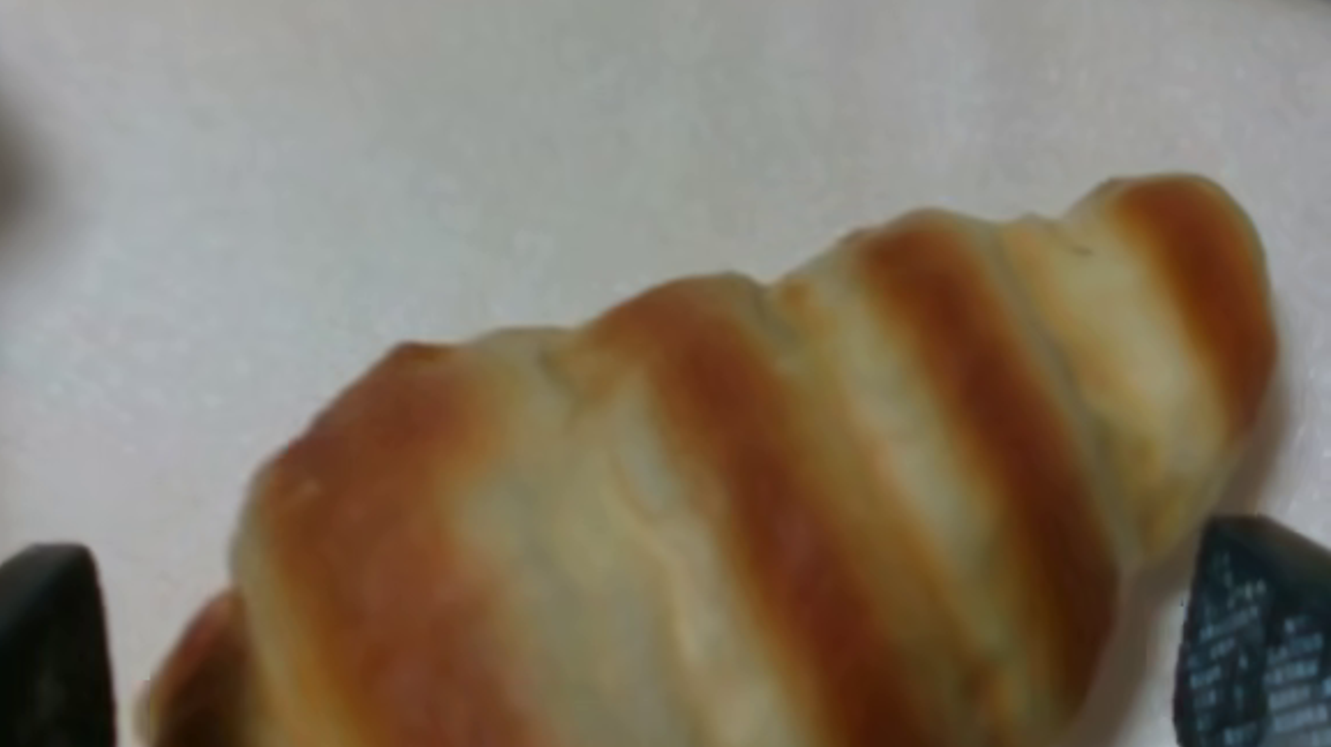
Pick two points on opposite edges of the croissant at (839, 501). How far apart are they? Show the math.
Actual span ≈ 9.5 cm
Opposite edges: (247, 501), (1216, 501)
Span in the image = 1216 − 247 = 969 px
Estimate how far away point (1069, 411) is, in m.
0.13
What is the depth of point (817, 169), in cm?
17.4
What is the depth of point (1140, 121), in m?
0.17
